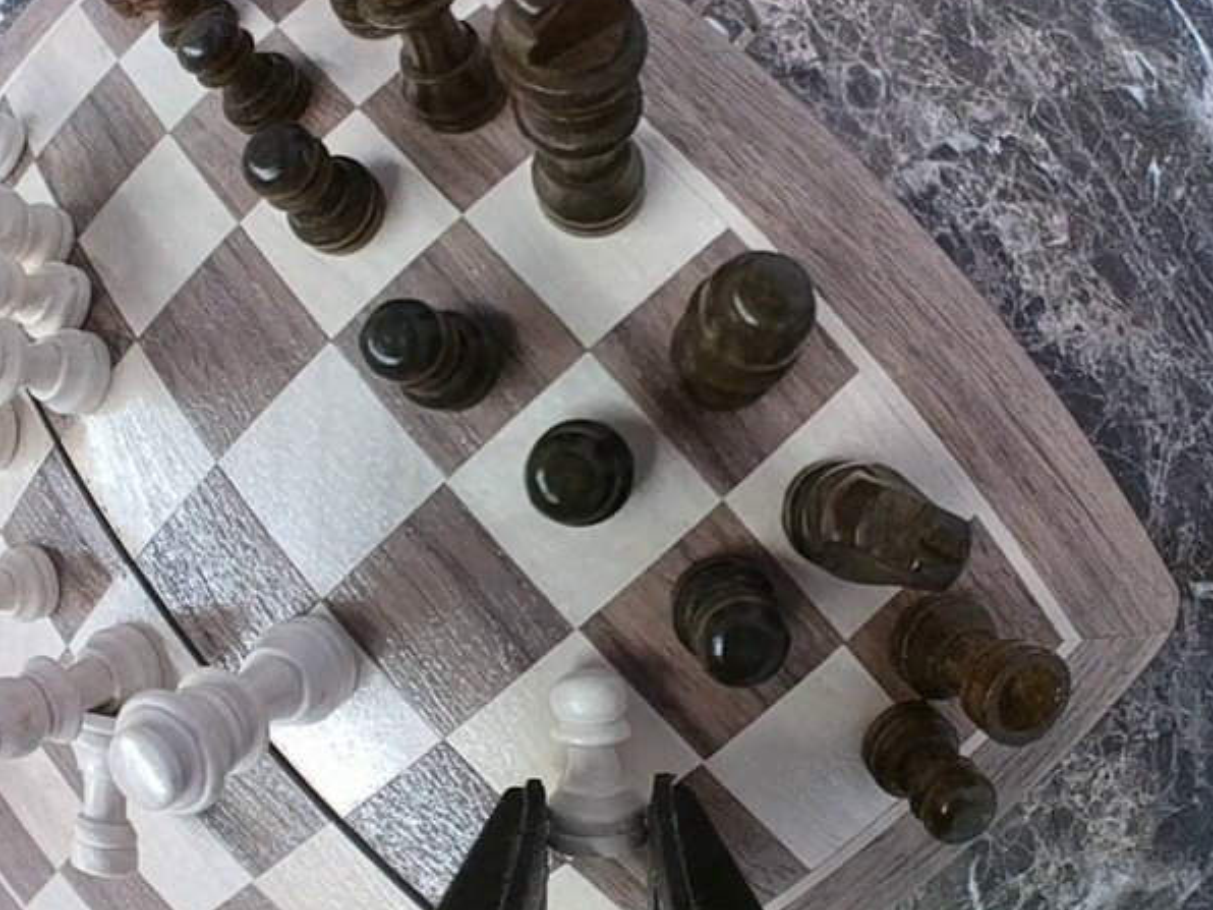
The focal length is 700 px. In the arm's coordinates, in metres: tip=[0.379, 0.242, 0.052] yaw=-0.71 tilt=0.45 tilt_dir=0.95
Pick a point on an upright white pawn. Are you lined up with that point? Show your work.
Upright white pawn: pixel (591, 756)
Spot straight below the gripper: (598, 815)
Offset right in the picture ≈ -0.001 m
Offset up in the picture ≈ 0.010 m
Picture right, in the arm's axes = (cos(yaw), sin(yaw)) = (cos(-0.71), sin(-0.71)) = (0.758, -0.652)
Picture up, in the arm's axes = (-sin(yaw), cos(yaw)) = (0.652, 0.758)
Move = offset right × picture right + offset up × picture up = -0.001 × (0.758, -0.652) + 0.010 × (0.652, 0.758) = (0.006, 0.008) m
Target = tip + move = (0.379, 0.242) + (0.006, 0.008) = (0.385, 0.250) m
Distance to move = √(0.006² + 0.008²) = 0.010 m
Lined up (within 0.02 m)? 0.010 < 0.02, so yes
